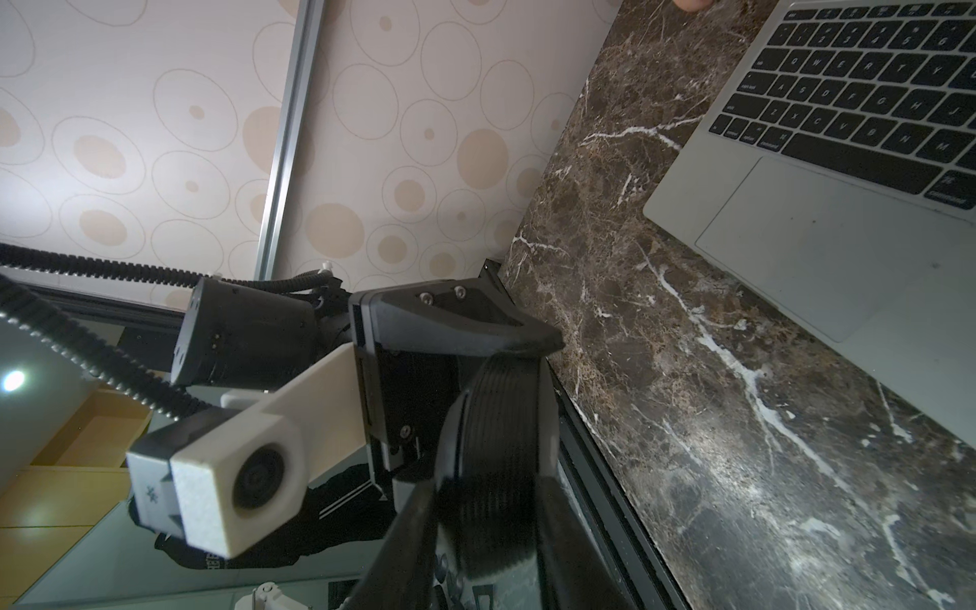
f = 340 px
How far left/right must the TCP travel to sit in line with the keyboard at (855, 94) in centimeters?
26.4 cm to the right
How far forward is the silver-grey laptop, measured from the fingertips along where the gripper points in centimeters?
20.2 cm
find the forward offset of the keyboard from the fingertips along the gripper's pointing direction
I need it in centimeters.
22.2 cm
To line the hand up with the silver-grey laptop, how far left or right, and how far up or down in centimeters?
24.4 cm to the right / 4.7 cm up
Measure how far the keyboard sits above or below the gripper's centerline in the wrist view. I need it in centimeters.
10.4 cm up
